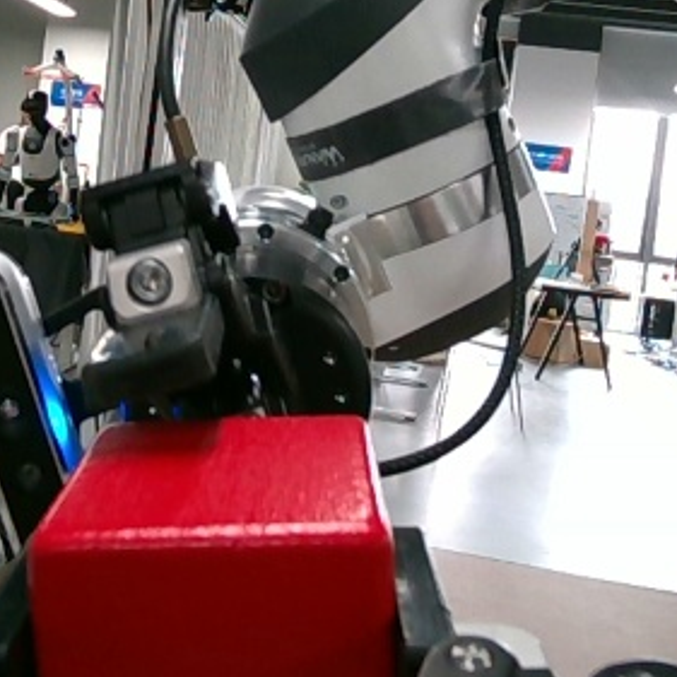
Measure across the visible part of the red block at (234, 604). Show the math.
True size ≈ 4.8 cm
Edge pixels: (32, 604), (393, 604)
Size in pixels = 393 − 32 = 361 px
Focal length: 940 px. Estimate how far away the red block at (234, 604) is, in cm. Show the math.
Depth = focal length × true size ÷ size in pixels = 940 × 4.8 ÷ 361 = 12.5 cm
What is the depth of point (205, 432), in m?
0.17
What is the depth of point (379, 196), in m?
0.37
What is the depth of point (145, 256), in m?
0.18
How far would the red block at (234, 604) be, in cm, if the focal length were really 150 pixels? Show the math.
Depth = focal length × true size ÷ size in pixels = 150 × 4.8 ÷ 361 = 2.0 cm
